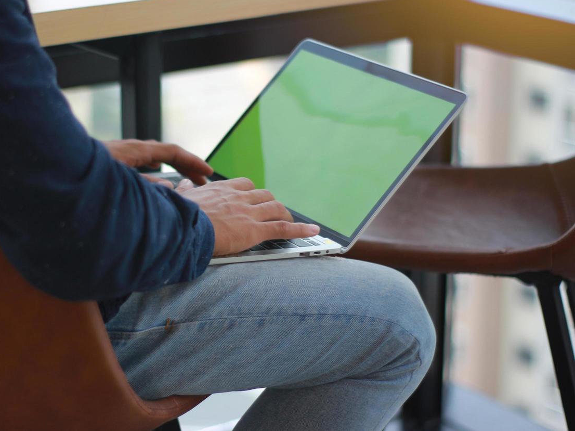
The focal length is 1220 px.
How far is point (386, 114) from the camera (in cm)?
153.2
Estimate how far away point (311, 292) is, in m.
1.293
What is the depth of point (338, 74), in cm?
162.0
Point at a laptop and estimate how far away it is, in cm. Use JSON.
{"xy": [332, 144], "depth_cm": 155.7}
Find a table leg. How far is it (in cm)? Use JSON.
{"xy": [141, 87], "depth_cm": 174.2}
